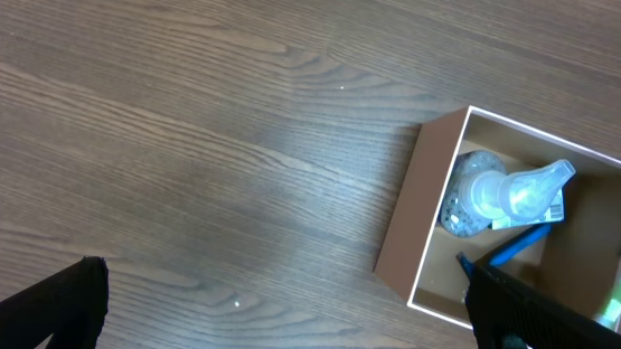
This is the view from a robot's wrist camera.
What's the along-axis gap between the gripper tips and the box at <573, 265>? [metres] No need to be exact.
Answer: ~0.21 metres
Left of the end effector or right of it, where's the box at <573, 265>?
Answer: right
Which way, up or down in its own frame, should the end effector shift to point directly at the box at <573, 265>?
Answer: down
